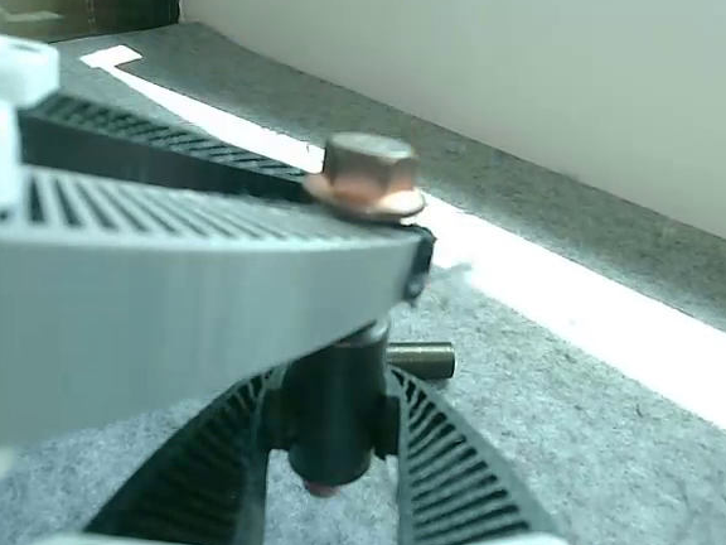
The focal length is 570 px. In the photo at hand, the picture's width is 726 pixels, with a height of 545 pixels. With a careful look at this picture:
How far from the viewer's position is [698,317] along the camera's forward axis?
1.115 ft

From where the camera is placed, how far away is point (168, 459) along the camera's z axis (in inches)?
3.46

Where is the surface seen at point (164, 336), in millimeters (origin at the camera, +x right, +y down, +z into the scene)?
(-18, 6, 50)

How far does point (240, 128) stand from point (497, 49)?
0.227 metres

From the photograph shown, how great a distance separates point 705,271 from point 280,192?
371mm

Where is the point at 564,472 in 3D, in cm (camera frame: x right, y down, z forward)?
(8.6, 8.5, 24.4)

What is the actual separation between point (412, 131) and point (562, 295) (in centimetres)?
23.6

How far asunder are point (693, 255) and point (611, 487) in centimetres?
22.2

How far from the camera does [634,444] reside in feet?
0.850

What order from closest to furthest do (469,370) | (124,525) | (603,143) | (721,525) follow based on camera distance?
(124,525) < (721,525) < (469,370) < (603,143)

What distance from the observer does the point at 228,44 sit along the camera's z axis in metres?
0.658

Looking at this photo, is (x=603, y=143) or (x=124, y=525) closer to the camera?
(x=124, y=525)

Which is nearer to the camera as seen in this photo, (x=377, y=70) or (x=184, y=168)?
(x=184, y=168)

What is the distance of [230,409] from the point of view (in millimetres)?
103

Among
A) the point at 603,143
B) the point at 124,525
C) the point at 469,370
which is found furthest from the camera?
the point at 603,143

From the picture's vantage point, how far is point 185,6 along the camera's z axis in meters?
0.710

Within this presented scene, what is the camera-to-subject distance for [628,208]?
439 millimetres

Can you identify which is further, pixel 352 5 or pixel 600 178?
pixel 352 5

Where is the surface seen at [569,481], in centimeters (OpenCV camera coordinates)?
(8.7, 8.8, 24.1)

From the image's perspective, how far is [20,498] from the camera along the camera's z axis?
0.212m

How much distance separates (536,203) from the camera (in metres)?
0.432

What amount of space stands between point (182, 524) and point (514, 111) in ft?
1.535

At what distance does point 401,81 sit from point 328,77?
0.312 ft
